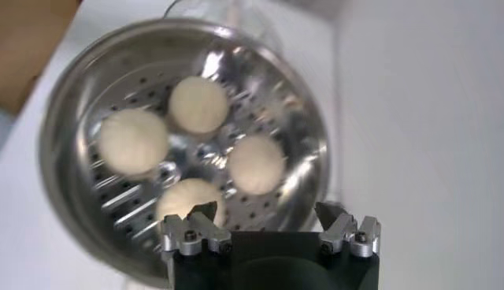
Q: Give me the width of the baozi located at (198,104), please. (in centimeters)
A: 7.3 cm
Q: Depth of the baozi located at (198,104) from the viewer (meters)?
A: 0.314 m
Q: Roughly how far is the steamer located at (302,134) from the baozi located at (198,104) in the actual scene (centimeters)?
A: 14.6 cm
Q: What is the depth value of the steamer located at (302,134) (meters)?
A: 0.356 m
